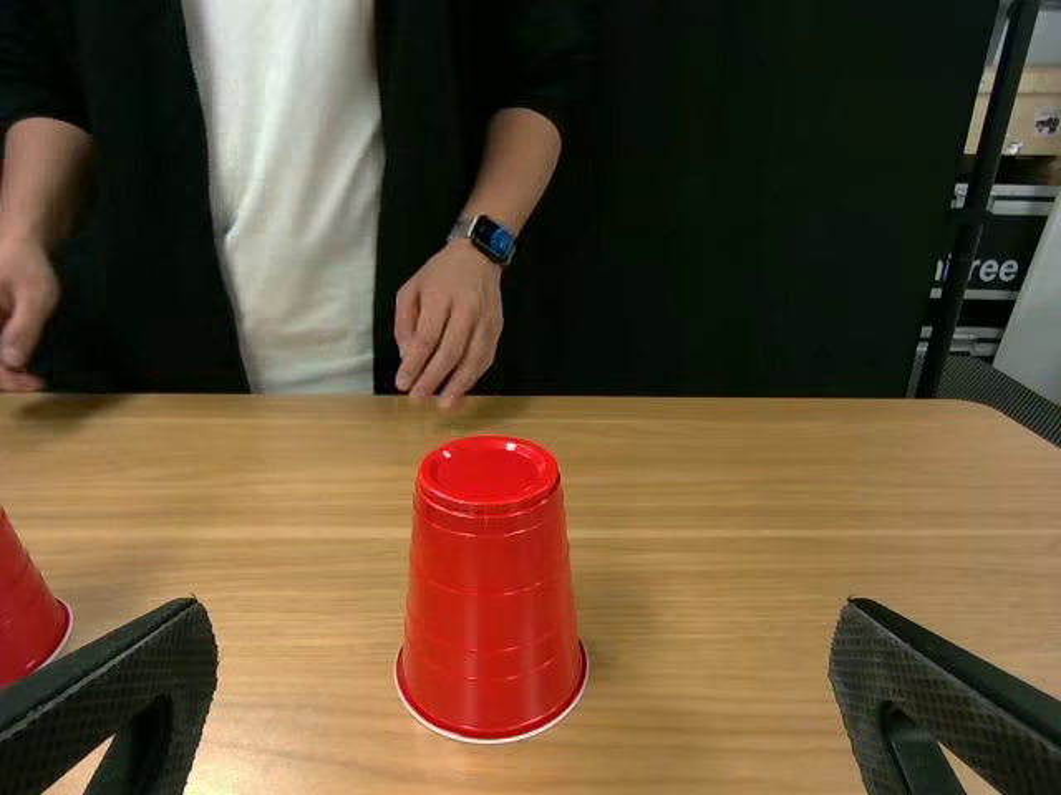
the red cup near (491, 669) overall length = 5 inches
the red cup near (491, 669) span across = 3 inches
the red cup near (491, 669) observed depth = 11 inches
